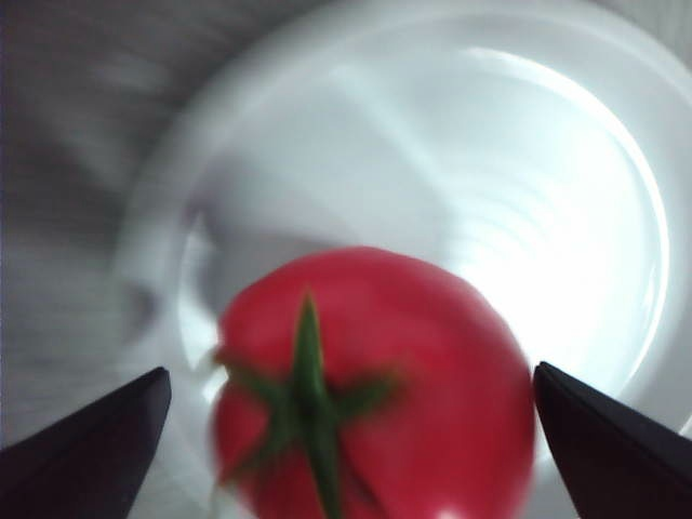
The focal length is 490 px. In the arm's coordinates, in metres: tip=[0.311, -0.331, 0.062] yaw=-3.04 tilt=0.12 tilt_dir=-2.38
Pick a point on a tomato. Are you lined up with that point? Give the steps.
Tomato: pixel (438, 448)
Spot straight below the gripper: (357, 378)
Offset right in the image ~ 0.014 m
Offset up in the image ~ -0.001 m
Image right, in the arm's axes = (cos(yaw), sin(yaw)) = (cos(-3.04), sin(-3.04)) = (-0.995, -0.101)
Image up, in the arm's axes = (-sin(yaw), cos(yaw)) = (0.101, -0.995)
Move = offset right * image right + offset up * image up = 0.014 * (-0.995, -0.101) + (-0.001) * (0.101, -0.995) = (-0.014, 0.000) m
Goal = tip + move = (0.311, -0.331) + (-0.014, 0.000) = (0.297, -0.331) m
Length of the move = sqrt((-0.014)**2 + 0.000**2) = 0.014 m
Lined up (within 0.02 m)? 0.014 < 0.02, so yes
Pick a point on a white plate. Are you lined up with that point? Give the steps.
White plate: pixel (495, 141)
Spot straight below the gripper: (357, 378)
Offset right in the image ~ 0.043 m
Offset up in the image ~ 0.056 m
Image right, in the arm's axes = (cos(yaw), sin(yaw)) = (cos(-3.04), sin(-3.04)) = (-0.995, -0.101)
Image up, in the arm's axes = (-sin(yaw), cos(yaw)) = (0.101, -0.995)
Move = offset right * image right + offset up * image up = 0.043 * (-0.995, -0.101) + 0.056 * (0.101, -0.995) = (-0.037, -0.060) m
Goal = tip + move = (0.311, -0.331) + (-0.037, -0.060) = (0.274, -0.391) m
Length of the move = sqrt((-0.037)**2 + (-0.060)**2) = 0.070 m
Lined up (within 0.02 m)? 0.070 >= 0.02, so no
